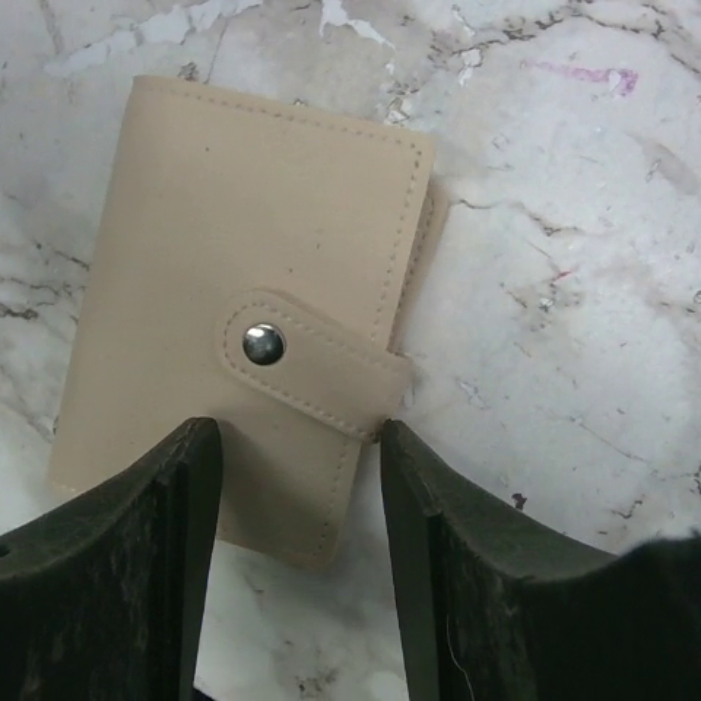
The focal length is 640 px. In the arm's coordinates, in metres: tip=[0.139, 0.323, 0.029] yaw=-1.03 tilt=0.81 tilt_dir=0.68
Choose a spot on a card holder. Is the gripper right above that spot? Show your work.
Card holder: at (276, 211)
Where the gripper would land: (298, 434)
Error right in the image ≈ -0.004 m
Error up in the image ≈ 0.051 m
Image right, in the arm's axes = (cos(yaw), sin(yaw)) = (cos(-1.03), sin(-1.03)) = (0.515, -0.857)
Image up, in the arm's axes = (-sin(yaw), cos(yaw)) = (0.857, 0.515)
Move = error right · image right + error up · image up = -0.004 · (0.515, -0.857) + 0.051 · (0.857, 0.515) = (0.042, 0.030) m
Goal = tip + move = (0.139, 0.323) + (0.042, 0.030) = (0.181, 0.353) m
Length of the move = √(0.042² + 0.030²) = 0.052 m
Lined up (within 0.02 m)? 0.052 ≥ 0.02, so no
